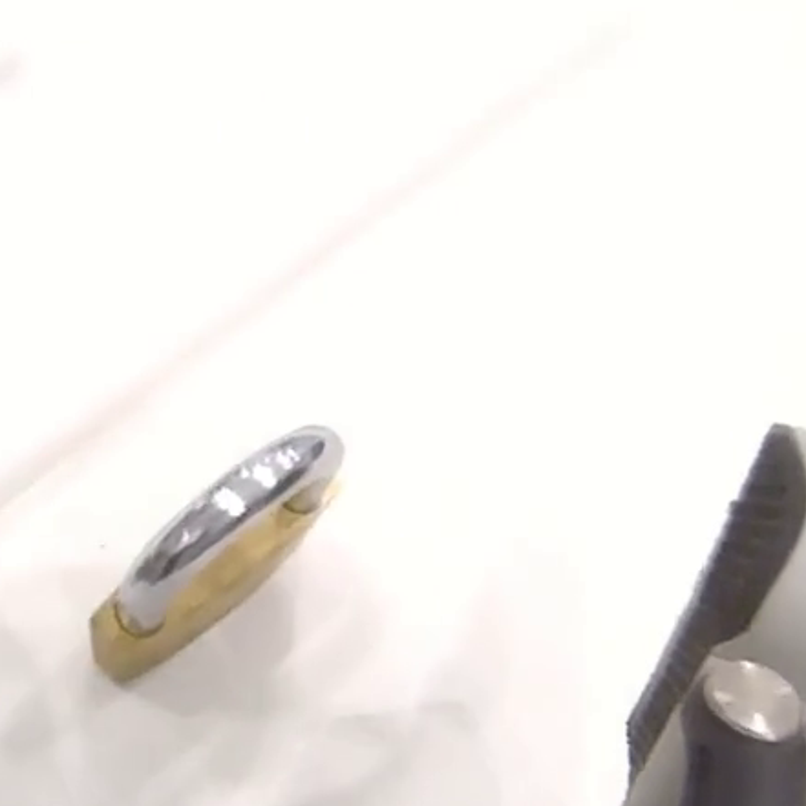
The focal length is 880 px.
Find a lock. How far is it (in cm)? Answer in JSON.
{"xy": [223, 554], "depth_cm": 13.4}
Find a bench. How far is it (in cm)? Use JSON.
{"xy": [801, 94], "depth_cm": 24.5}
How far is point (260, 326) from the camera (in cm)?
18.3
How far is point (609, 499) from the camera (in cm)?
18.7
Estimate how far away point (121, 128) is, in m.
0.193
